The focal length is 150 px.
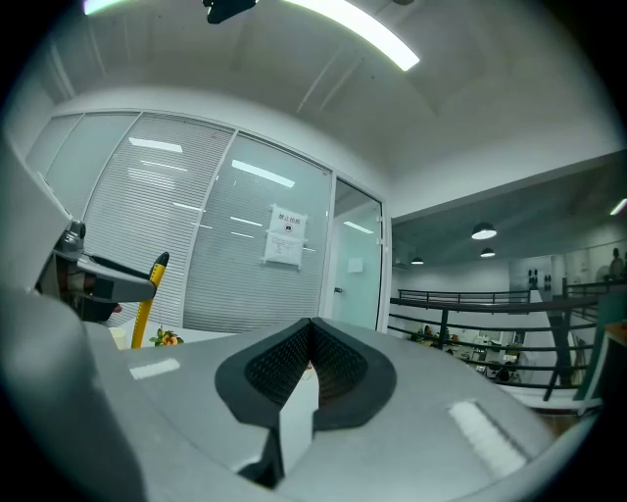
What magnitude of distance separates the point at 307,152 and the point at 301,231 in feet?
2.917

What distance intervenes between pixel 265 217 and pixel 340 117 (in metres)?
1.927

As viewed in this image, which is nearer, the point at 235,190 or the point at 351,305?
the point at 235,190

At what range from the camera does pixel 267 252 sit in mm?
1120

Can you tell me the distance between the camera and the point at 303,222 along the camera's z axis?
1.292m

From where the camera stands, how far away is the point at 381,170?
2046 mm

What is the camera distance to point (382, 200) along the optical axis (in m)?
1.947

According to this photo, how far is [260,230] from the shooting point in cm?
111.7

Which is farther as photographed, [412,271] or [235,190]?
[412,271]

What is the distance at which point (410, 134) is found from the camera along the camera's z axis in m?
1.737

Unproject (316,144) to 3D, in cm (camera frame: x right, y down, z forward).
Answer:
(5.6, -118.2, 149.4)

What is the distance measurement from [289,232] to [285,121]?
1.296m

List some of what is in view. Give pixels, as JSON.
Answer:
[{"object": "utility knife", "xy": [148, 295]}]

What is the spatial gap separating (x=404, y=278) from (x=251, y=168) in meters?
6.660

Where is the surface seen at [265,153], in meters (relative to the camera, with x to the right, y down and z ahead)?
(-0.426, -0.877, 1.206)

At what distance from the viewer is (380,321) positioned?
1.634 m

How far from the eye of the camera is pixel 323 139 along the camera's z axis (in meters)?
1.558

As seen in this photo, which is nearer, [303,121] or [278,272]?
[278,272]
